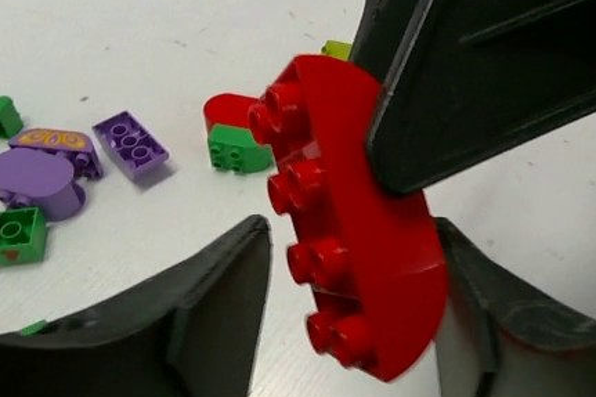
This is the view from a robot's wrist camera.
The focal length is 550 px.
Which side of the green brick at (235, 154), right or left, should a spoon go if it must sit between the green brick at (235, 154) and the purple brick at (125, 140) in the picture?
left
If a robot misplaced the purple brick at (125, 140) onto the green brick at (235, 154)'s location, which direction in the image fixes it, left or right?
left
